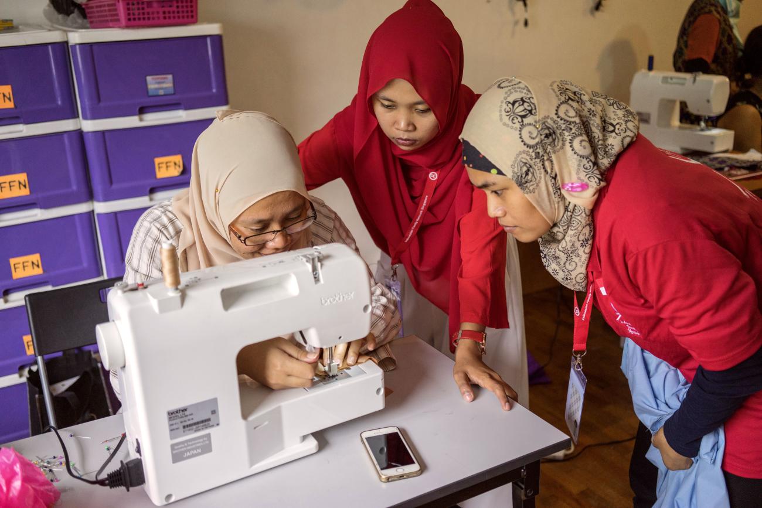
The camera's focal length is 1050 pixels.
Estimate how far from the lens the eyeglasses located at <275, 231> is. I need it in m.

1.77 m

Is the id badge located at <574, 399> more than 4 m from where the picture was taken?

no

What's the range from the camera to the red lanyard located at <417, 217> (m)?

2.13 m

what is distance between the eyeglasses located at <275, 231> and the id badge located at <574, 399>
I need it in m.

0.57 m

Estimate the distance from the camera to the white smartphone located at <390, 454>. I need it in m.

1.55 m

